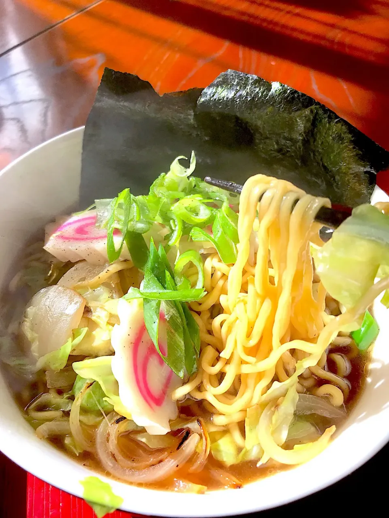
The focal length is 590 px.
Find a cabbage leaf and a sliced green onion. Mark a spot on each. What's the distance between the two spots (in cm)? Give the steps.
Cabbage leaf: at (103, 380), depth ≈ 26.1 cm
Sliced green onion: at (166, 294), depth ≈ 25.8 cm
Gap across the image ≈ 4.8 cm
Depth gap = 26.1 - 25.8 = 0.3 cm
Distance = √(gap across the image² + depth gap²) = √(4.8² + 0.3²) = 4.8 cm
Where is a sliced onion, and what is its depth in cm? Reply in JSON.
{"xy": [148, 471], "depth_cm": 25.4}
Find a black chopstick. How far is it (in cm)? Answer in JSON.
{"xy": [321, 213], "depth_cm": 23.2}
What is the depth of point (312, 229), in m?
0.237
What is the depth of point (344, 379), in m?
0.284
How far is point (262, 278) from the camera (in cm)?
26.0
